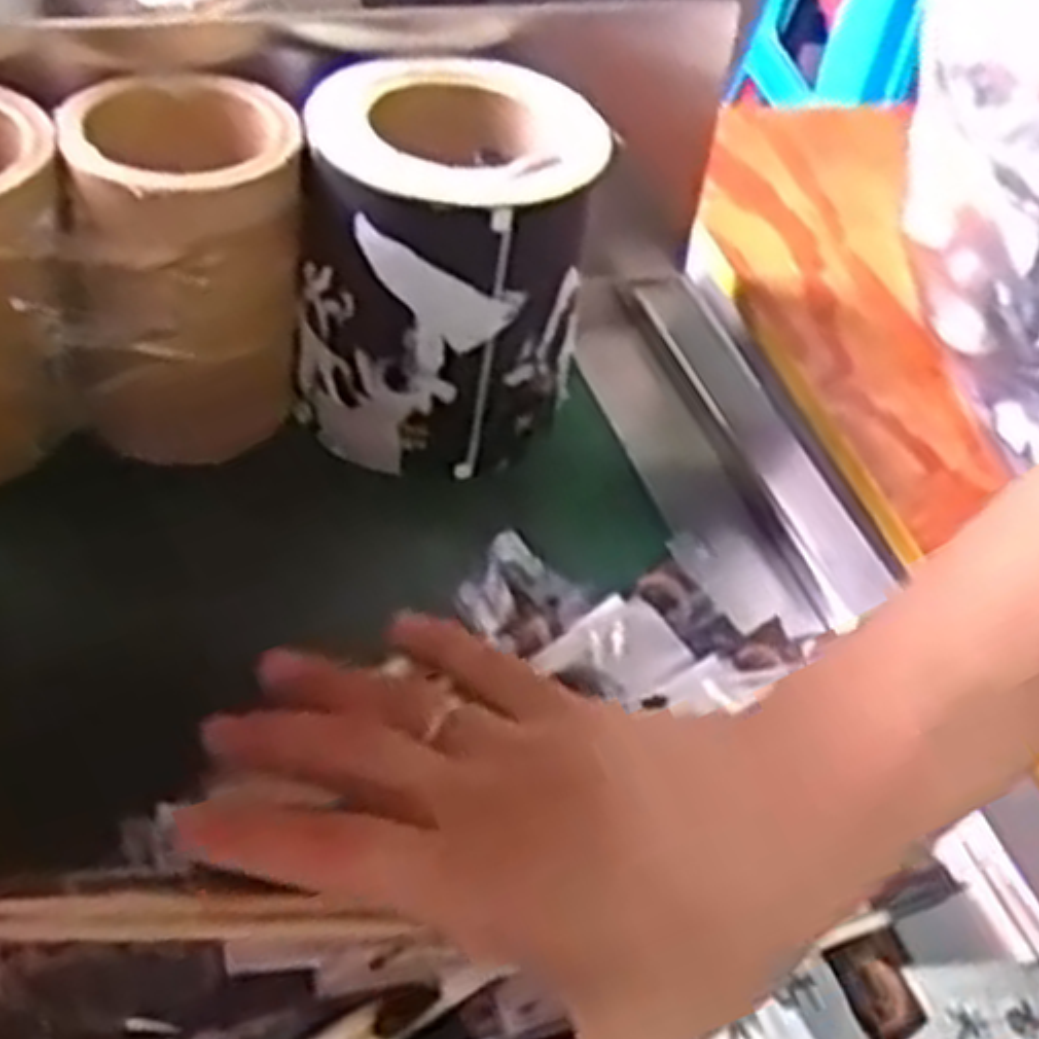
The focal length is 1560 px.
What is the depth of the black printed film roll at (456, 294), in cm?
66.6
